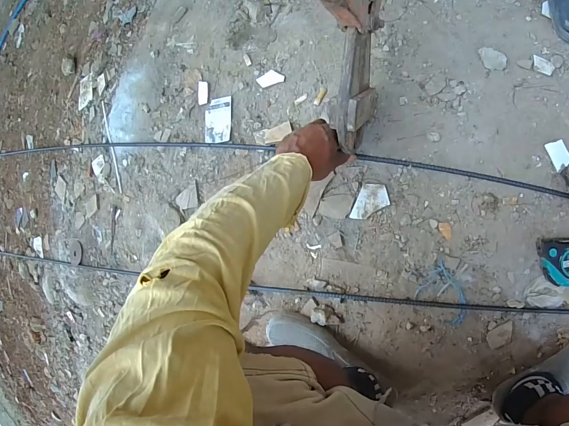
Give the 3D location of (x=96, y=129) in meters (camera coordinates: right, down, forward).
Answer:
(-0.526, -0.230, 0.835)

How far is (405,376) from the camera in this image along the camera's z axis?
0.554 metres

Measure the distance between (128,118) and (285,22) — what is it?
1.369 feet

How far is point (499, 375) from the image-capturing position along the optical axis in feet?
1.600

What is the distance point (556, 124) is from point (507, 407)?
1.578ft

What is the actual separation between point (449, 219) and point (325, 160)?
223 millimetres

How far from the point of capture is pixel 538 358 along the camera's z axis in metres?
0.456

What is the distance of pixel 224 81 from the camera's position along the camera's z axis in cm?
66.1

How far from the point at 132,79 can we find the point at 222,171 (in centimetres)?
36.5

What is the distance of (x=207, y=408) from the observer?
0.159 meters

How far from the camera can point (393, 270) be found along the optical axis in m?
0.549

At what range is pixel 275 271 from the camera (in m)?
0.648

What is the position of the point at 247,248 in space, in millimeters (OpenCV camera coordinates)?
(-32, 29, 297)

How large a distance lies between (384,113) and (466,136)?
137 millimetres

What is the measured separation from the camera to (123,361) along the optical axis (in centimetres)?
17.8

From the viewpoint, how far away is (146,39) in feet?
2.431

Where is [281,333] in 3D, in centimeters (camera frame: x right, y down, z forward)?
(-1.1, 21.0, 59.4)
